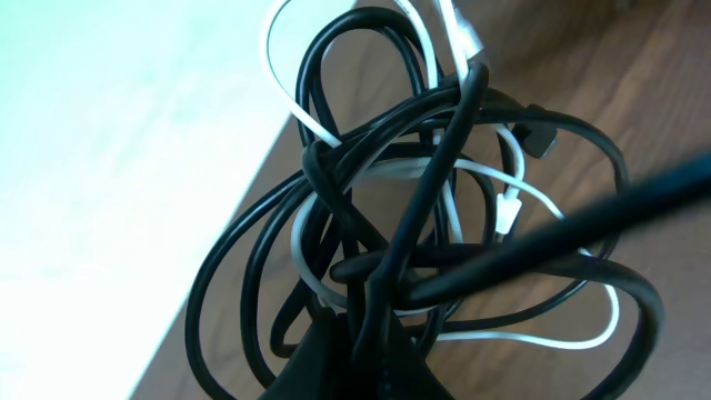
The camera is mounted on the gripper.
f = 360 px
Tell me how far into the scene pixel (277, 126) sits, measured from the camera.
46.0 cm
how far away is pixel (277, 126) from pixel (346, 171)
38.4 cm
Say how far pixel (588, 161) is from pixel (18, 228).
47.0 cm
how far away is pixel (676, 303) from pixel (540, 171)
11.4 cm
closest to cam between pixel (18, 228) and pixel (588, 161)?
Pixel (588, 161)
